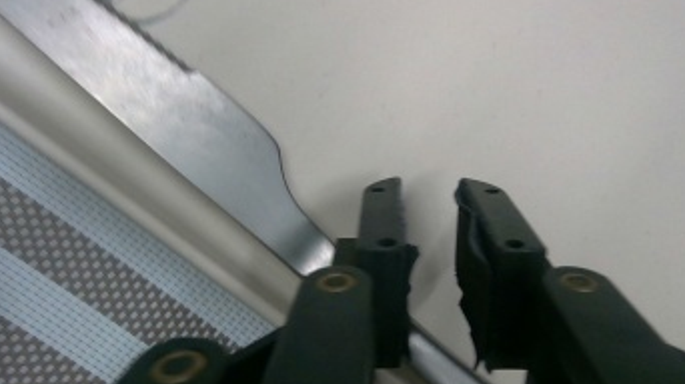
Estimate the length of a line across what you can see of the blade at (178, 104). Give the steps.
Physical size ~ 2.0 cm
Opposite edges: (146, 141), (203, 77)
Apparent size = sqrt((203 - 146)**2 + (141 - 77)**2) = 86 px
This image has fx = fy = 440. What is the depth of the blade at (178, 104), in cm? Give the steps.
Distance from the camera = focal length * physical size / apparent size = 440 * 2.0 / 86 = 10.2 cm
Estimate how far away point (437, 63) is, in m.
0.120
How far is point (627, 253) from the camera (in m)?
0.135
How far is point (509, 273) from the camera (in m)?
0.076
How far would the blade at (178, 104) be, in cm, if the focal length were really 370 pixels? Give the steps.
Distance from the camera = focal length * physical size / apparent size = 370 * 2.0 / 86 = 8.6 cm
